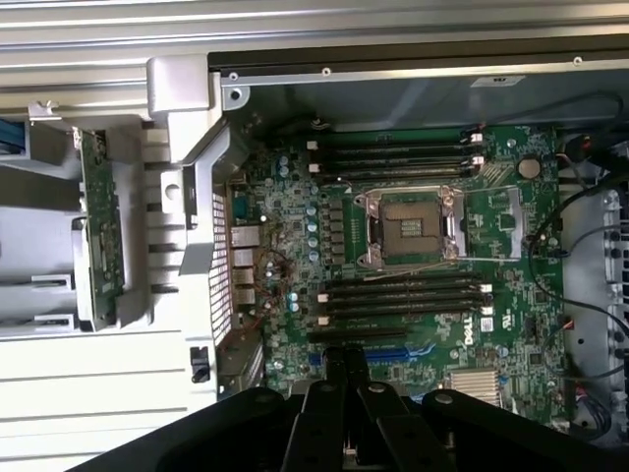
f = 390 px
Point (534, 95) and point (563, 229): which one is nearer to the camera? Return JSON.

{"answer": "point (534, 95)"}

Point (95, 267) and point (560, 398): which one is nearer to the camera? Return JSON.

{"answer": "point (95, 267)"}

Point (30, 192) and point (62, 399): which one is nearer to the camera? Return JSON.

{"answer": "point (30, 192)"}

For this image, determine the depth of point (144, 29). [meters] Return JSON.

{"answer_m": 0.375}

